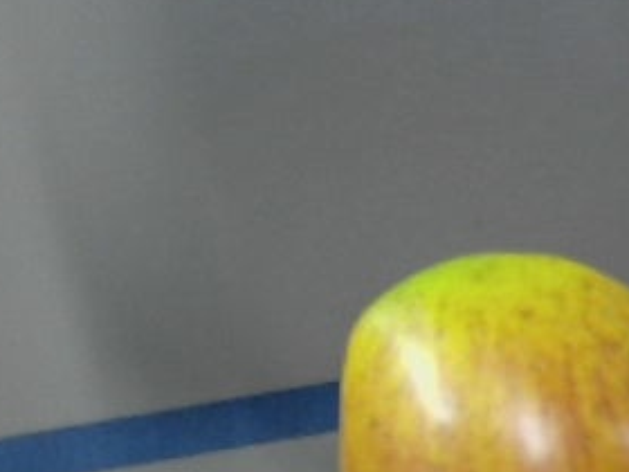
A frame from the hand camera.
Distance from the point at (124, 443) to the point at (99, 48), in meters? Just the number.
0.076
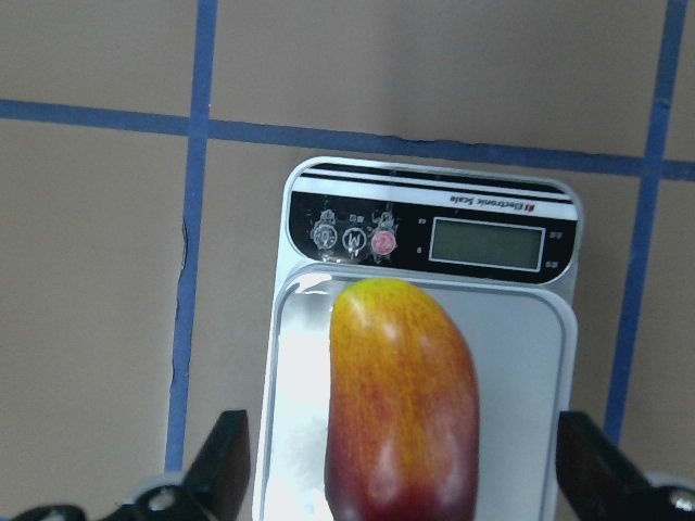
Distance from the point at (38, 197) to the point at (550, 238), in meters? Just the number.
0.270
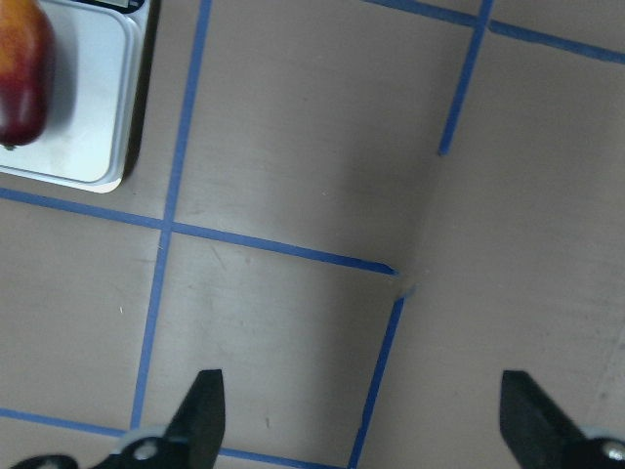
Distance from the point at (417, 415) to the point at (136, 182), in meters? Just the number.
0.375
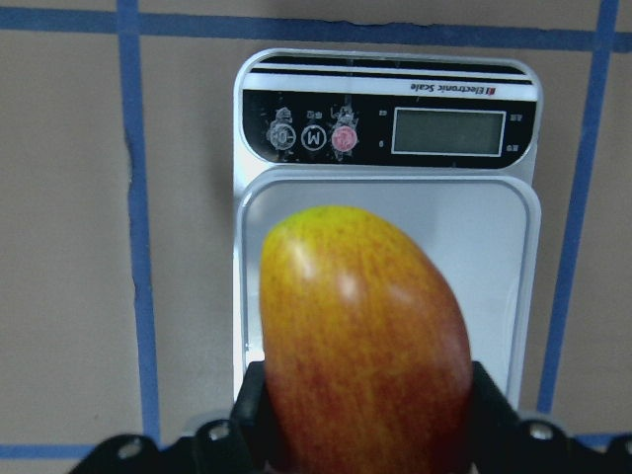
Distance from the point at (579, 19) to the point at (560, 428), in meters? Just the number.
0.218
